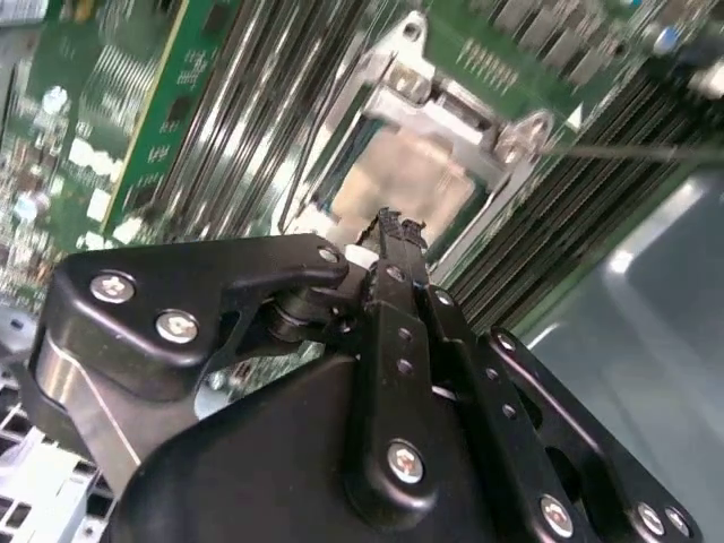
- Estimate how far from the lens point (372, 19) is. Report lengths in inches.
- 5.5 inches or so.
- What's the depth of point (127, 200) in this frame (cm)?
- Maybe 14.6 centimeters.
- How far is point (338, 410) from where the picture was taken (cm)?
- I'd say 7.4 centimeters.
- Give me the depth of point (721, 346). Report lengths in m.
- About 0.137 meters from the camera.
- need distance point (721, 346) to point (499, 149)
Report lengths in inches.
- About 3.7 inches apart.
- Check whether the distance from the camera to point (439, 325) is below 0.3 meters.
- Yes
